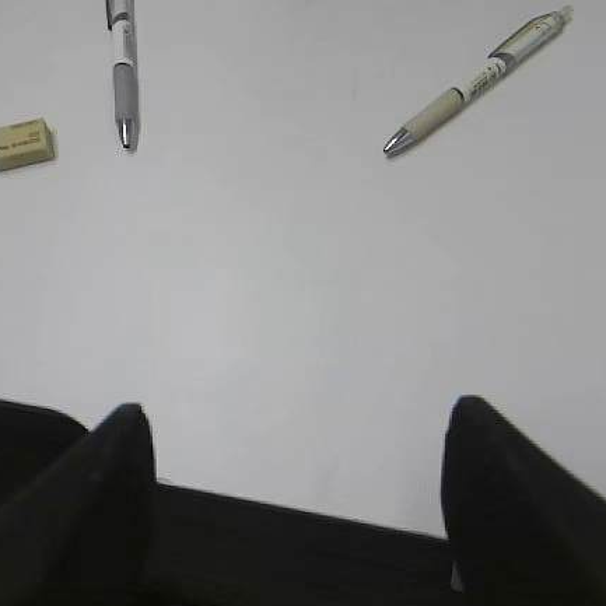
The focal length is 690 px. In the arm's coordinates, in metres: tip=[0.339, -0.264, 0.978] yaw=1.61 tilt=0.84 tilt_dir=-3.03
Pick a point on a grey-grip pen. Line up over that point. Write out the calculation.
Grey-grip pen: at (121, 67)
Spot straight below the gripper: (346, 587)
Error right in the image ≈ -0.114 m
Error up in the image ≈ 0.264 m
Image right, in the arm's axes = (cos(yaw), sin(yaw)) = (cos(1.61), sin(1.61)) = (-0.039, 0.999)
Image up, in the arm's axes = (-sin(yaw), cos(yaw)) = (-0.999, -0.039)
Move = error right × image right + error up × image up = -0.114 × (-0.039, 0.999) + 0.264 × (-0.999, -0.039) = (-0.259, -0.124) m
New position = tip + move = (0.339, -0.264) + (-0.259, -0.124) = (0.080, -0.388) m
Distance to move = √((-0.259)² + (-0.124)²) = 0.287 m
Lined up before moving (within 0.02 m)? 0.287 ≥ 0.02, so no
